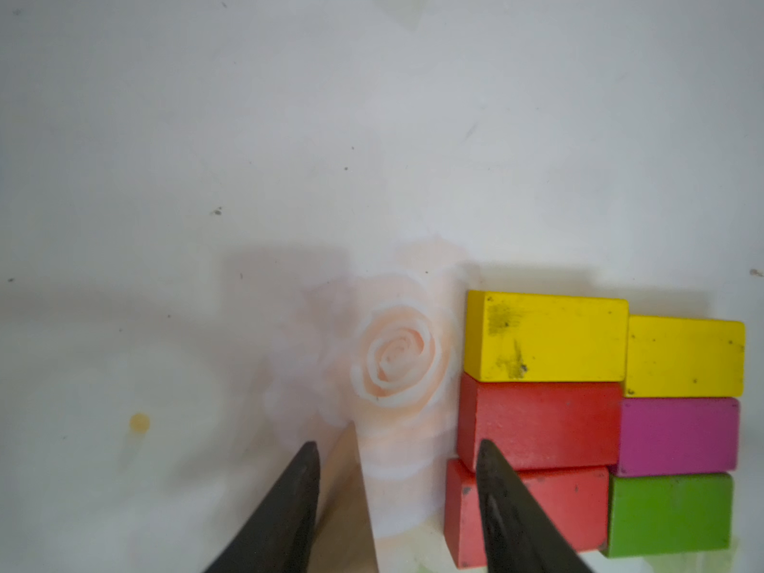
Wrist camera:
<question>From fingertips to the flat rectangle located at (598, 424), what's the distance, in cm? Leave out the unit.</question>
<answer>8.1</answer>
